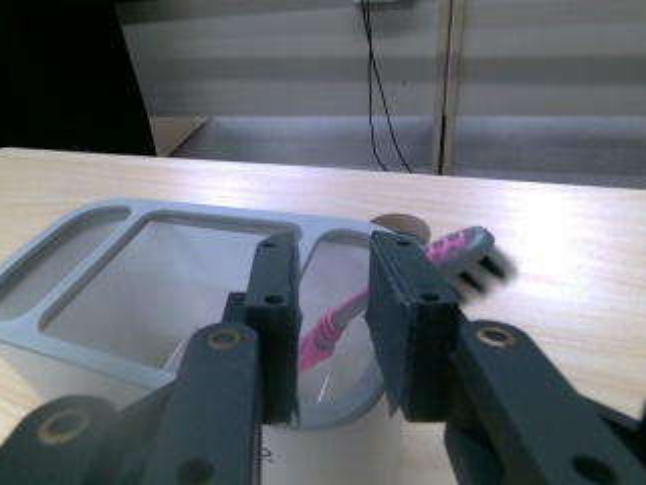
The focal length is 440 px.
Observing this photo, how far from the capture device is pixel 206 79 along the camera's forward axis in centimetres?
158.9

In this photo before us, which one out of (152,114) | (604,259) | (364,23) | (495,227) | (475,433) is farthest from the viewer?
(152,114)

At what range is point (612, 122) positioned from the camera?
173.5 centimetres

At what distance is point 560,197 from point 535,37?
110.2 centimetres

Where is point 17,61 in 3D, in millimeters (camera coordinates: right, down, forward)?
(-805, -476, 1094)

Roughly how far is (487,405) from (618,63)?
1479 millimetres

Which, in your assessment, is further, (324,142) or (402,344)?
(324,142)

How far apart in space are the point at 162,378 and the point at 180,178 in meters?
0.35

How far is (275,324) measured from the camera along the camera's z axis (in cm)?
7.4

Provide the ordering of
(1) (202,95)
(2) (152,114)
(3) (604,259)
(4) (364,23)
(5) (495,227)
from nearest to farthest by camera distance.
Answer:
(3) (604,259) < (5) (495,227) < (4) (364,23) < (1) (202,95) < (2) (152,114)

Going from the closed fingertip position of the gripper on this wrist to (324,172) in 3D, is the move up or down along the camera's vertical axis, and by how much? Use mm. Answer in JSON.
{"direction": "up", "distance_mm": 71}

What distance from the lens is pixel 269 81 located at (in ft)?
5.02

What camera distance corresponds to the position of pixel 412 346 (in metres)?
0.08

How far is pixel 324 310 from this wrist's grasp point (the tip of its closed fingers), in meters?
0.05

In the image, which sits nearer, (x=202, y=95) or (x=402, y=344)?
(x=402, y=344)

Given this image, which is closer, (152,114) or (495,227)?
(495,227)

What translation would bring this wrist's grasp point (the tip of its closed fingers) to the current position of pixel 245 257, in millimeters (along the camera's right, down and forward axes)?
(-34, 0, 71)

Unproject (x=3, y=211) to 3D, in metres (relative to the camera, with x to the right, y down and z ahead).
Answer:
(-0.327, -0.032, 0.425)

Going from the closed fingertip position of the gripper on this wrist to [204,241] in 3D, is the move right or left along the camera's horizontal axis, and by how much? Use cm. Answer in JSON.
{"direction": "left", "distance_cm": 5.2}

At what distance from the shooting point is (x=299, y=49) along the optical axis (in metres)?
1.43

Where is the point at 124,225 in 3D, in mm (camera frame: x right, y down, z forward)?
(-81, -7, 173)

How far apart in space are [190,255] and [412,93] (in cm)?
136.9

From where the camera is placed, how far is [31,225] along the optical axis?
1.299 ft

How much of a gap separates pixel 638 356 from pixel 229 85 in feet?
5.16

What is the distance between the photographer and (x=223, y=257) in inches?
7.44

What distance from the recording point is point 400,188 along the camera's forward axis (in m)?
0.38

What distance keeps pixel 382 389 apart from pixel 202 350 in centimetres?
5.0
